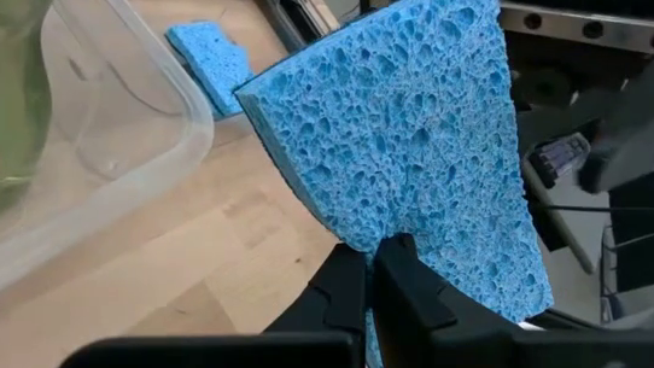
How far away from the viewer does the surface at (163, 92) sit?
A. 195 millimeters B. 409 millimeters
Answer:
A.
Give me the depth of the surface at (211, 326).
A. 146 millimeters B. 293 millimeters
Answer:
B.
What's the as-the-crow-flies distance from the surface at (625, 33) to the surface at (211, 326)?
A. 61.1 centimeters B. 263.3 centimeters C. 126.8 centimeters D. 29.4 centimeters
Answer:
D.
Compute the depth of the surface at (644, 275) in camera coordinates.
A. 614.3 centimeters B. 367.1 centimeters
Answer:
B.
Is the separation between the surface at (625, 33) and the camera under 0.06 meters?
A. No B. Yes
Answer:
A.
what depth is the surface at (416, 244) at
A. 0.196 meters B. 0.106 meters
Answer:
B.
